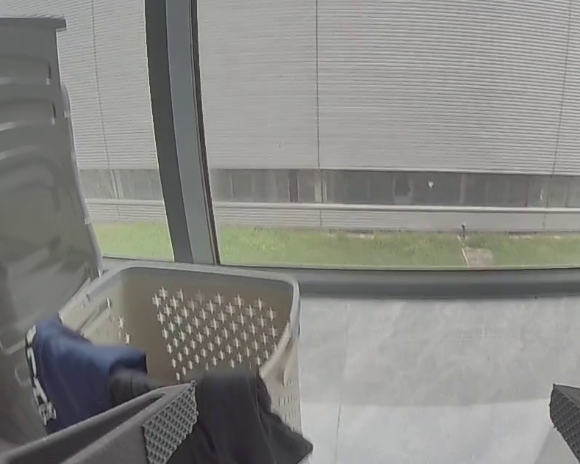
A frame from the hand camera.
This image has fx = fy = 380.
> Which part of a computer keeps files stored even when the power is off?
The storage drive, such as an SSD
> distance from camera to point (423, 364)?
The depth is 90.7 cm.
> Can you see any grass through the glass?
Yes, there is a strip of green grass outside.
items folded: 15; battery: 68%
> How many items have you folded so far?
15 items
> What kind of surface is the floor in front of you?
It is a smooth, light grey floor beside a large window.
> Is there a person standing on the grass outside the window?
No, nobody is there.
